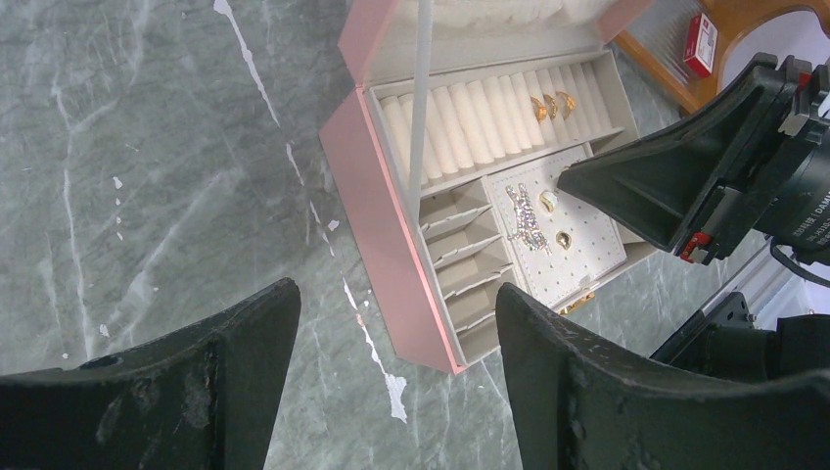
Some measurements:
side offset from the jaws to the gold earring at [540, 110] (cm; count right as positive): +10
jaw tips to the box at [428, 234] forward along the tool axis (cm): 8
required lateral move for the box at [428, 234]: right
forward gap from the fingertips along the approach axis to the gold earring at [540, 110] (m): 0.18
